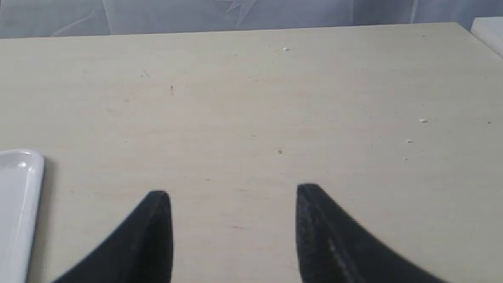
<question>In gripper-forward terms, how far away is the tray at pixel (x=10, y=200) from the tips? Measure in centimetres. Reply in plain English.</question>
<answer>The forward distance from the fingertips along the approach axis to the tray at pixel (x=10, y=200) is 22.3 centimetres.</answer>
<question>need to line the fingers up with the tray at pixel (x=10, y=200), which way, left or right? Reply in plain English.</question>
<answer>The tray at pixel (x=10, y=200) lies to the gripper's left.</answer>
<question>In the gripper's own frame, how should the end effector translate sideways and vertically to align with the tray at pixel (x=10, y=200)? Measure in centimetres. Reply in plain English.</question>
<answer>The in-plane displacement from the gripper axis to the tray at pixel (x=10, y=200) amounts to 19.4 centimetres left and 13.7 centimetres down.</answer>
